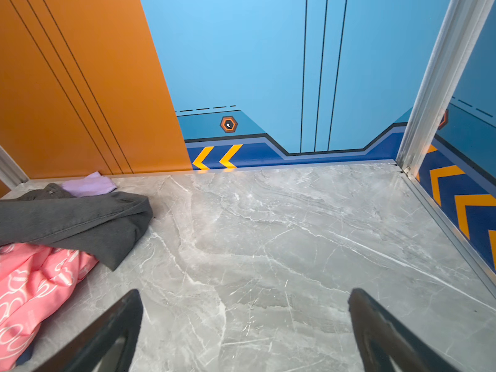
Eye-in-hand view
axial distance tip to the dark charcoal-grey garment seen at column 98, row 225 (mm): 245
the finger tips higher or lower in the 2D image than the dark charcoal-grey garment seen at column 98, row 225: lower
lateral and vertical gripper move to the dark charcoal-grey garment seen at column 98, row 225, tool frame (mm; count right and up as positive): -263, -152
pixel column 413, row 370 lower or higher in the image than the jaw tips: lower
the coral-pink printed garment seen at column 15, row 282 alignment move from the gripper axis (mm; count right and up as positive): -333, -175
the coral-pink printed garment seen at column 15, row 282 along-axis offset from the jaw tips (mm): 151
